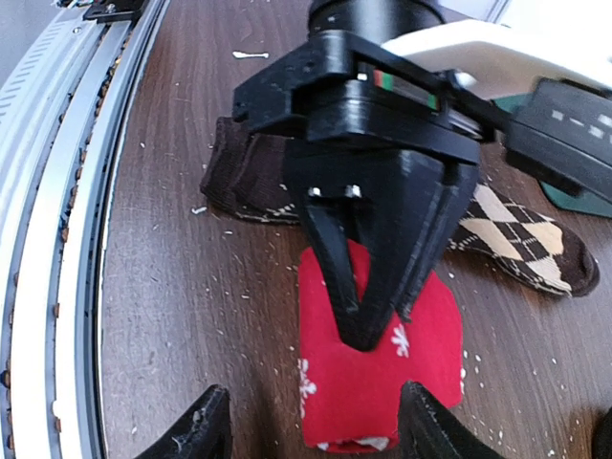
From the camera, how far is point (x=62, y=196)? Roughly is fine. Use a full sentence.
In camera coordinates, point (x=62, y=196) has a depth of 154 millimetres.

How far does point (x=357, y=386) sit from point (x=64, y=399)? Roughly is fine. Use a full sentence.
Between point (x=64, y=399) and point (x=357, y=386), the distance is 132 millimetres.

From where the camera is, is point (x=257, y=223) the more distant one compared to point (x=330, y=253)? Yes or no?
Yes.

